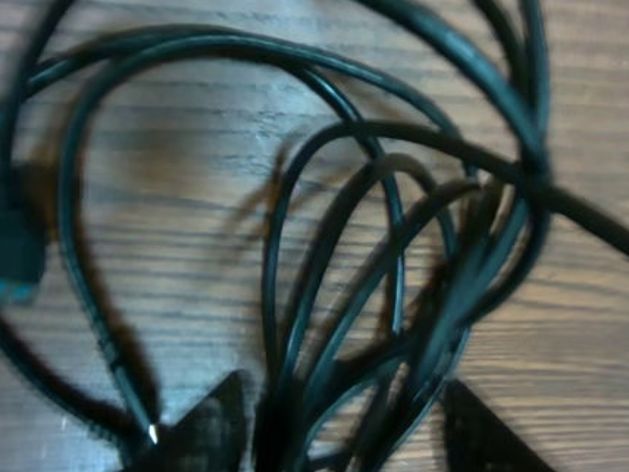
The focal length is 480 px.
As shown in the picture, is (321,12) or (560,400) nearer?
(321,12)

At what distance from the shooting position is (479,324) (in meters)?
0.183

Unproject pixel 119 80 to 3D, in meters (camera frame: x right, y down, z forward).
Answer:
(-0.055, -0.044, 0.139)

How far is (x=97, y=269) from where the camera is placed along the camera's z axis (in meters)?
0.148

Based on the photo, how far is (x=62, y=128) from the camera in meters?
0.138

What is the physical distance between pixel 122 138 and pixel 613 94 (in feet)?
0.589

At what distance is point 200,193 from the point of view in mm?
150

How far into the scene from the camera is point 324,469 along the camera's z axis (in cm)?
17.7

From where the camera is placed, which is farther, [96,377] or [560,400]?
[560,400]

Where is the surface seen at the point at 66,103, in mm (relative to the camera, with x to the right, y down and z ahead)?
(-69, -37, 138)

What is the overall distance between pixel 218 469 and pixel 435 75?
136 millimetres

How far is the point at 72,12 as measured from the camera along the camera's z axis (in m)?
0.134

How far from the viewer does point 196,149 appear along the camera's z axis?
0.148 meters

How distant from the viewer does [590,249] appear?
19.0 cm

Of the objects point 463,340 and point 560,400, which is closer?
point 463,340

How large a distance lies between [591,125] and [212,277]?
15.4 centimetres

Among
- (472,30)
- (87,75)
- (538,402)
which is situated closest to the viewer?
(87,75)

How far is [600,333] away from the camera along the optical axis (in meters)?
0.199

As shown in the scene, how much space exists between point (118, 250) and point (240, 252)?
0.118ft

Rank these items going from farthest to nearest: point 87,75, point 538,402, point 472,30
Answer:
1. point 538,402
2. point 472,30
3. point 87,75

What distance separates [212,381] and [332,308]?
0.154ft

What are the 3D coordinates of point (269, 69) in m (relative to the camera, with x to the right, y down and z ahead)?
(-0.014, -0.051, 0.148)
